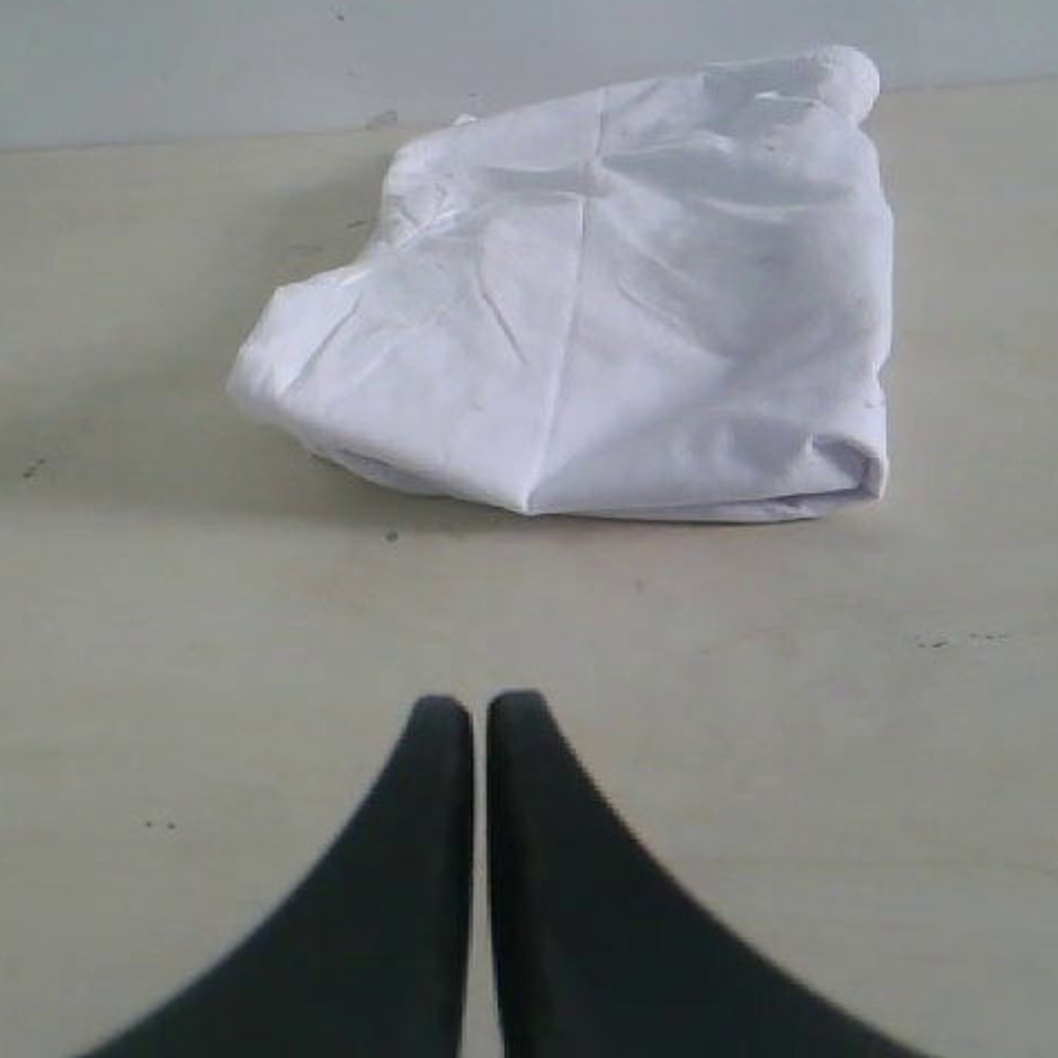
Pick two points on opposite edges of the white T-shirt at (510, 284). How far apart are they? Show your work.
Actual size: about 21.4 cm
Edges: (289, 284), (891, 284)
Size in pixels = 891 - 289 = 602 px
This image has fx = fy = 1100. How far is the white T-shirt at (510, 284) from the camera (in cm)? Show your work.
Distance from the camera = focal length * actual size / size in pixels = 1100 * 21.4 / 602 = 39.1 cm
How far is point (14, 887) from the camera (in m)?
0.300
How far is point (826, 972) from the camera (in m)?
0.250
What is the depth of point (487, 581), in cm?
36.1
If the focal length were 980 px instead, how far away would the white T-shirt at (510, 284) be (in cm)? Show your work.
Distance from the camera = focal length * actual size / size in pixels = 980 * 21.4 / 602 = 34.8 cm
